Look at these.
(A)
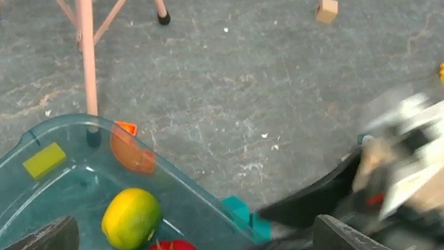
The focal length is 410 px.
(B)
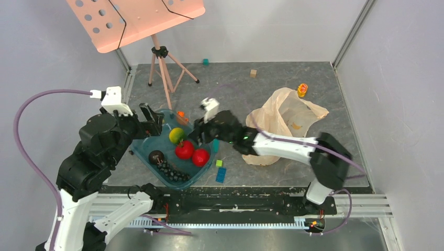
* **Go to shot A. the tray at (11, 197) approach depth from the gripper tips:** 21.9 cm
